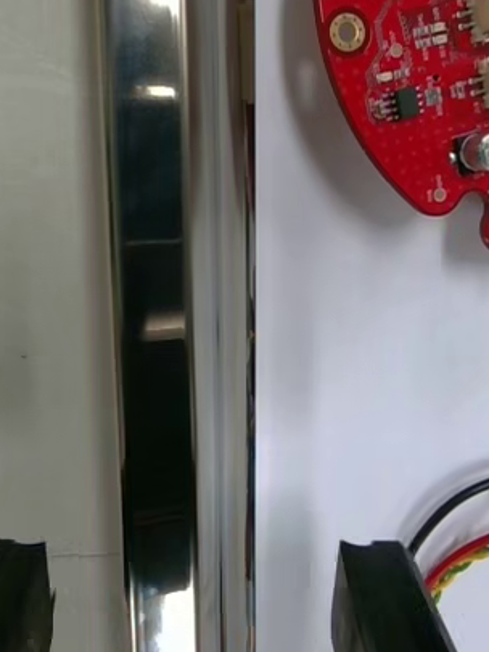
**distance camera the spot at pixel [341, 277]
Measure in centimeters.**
It's about 12.6cm away.

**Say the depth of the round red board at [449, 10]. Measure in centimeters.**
10.8cm.

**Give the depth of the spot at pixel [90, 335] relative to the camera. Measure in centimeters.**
Depth: 12.1cm.

